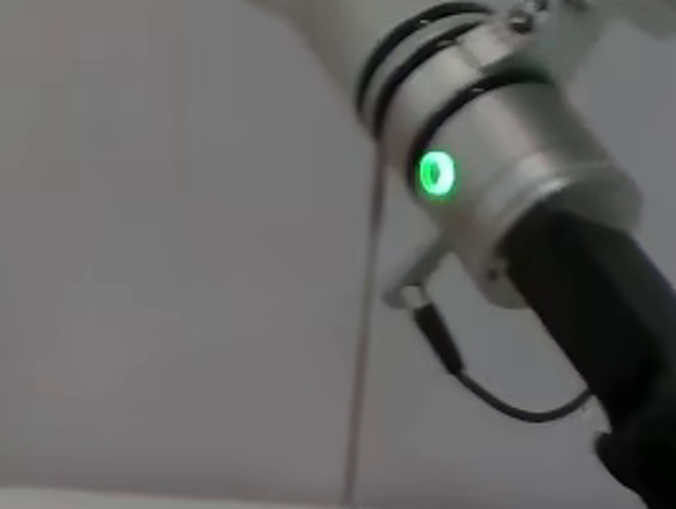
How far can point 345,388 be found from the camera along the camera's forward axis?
2.592 feet

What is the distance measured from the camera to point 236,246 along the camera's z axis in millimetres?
774

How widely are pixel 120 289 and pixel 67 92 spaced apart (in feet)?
0.329

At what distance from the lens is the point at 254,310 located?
780 mm

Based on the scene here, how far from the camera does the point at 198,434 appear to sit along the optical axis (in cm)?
79.0

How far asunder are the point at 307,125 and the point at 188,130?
0.059m

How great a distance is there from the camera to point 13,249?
76.8cm

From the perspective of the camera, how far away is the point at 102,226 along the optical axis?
76.8 cm

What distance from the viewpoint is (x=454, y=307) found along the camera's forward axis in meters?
0.787

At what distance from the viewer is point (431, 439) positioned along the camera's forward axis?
79.7cm

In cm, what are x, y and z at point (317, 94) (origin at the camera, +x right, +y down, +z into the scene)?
(-1.0, -7.9, 76.1)

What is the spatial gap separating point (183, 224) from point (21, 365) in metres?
0.109

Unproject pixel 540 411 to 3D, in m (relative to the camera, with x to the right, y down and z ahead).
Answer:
(0.106, 0.082, 0.797)

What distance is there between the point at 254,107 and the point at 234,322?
109 mm

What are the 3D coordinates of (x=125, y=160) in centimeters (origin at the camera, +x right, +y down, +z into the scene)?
(-10.5, -4.6, 76.4)

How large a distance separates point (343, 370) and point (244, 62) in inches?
6.47

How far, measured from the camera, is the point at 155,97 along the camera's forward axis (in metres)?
0.759

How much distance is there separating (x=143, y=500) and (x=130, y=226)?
0.453 ft
